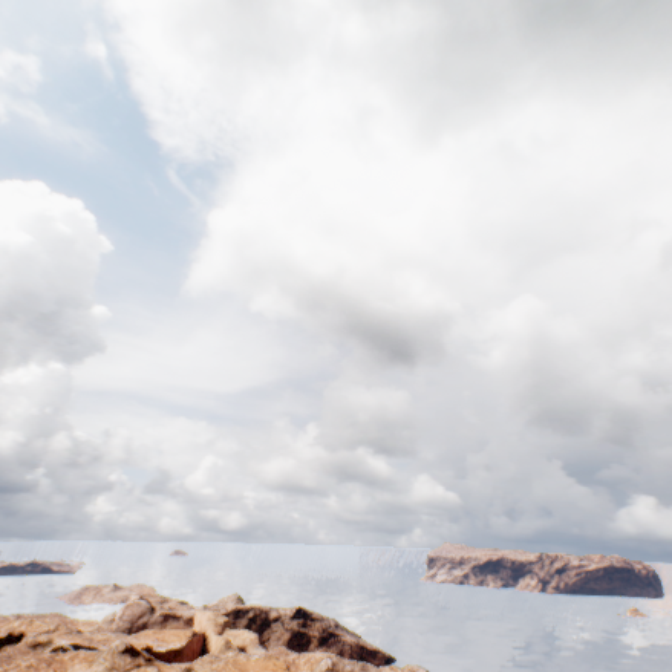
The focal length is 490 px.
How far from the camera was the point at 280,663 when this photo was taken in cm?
5367

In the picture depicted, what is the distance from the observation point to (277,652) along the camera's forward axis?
7176 cm

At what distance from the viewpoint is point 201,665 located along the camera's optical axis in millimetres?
60929

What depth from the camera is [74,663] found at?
56.1 metres

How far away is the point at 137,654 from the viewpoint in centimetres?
5796

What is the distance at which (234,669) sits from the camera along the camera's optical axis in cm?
5173

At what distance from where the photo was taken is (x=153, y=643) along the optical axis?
7350cm

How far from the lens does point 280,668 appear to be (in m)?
52.9

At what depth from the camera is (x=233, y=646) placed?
7840 centimetres

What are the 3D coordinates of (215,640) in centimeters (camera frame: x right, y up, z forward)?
(-1944, -5009, 7986)
